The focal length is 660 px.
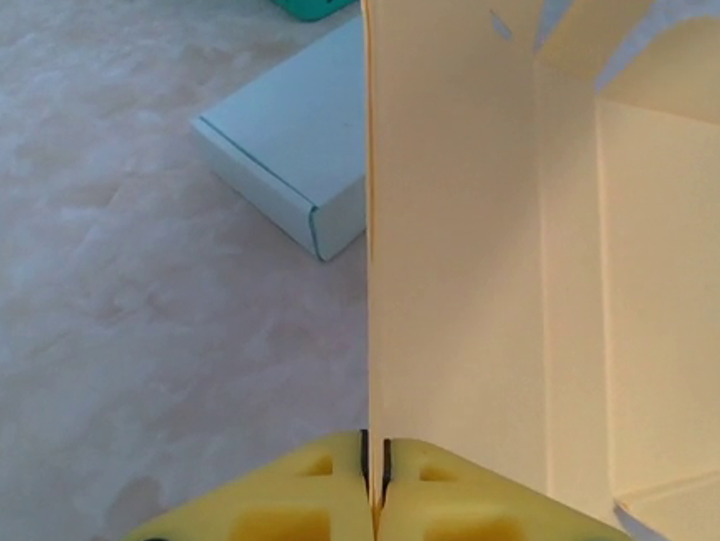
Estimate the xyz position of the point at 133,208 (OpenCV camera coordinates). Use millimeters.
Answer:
(-132, -36, 385)

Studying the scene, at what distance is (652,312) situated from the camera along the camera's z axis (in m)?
0.206

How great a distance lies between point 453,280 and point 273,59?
14.40 inches

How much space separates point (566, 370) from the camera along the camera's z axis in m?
0.173

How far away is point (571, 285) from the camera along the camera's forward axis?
180 mm

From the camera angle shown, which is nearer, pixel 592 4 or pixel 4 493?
pixel 592 4

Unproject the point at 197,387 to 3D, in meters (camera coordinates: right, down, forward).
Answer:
(-0.078, 0.056, 0.319)

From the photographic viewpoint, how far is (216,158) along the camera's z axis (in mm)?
372

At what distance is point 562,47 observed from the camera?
187mm

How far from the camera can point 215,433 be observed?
1.003ft

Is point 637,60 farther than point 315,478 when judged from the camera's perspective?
Yes

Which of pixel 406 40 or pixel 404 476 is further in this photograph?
pixel 406 40

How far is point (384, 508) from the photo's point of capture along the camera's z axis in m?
0.071

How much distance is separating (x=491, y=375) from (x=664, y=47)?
0.134 metres

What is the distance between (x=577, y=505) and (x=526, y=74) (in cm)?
11.5

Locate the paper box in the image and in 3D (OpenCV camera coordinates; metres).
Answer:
(468, 213), at (0.024, -0.012, 0.141)

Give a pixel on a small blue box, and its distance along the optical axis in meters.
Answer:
(288,138), 0.353 meters

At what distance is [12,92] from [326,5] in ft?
0.751

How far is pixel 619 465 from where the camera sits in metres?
0.194
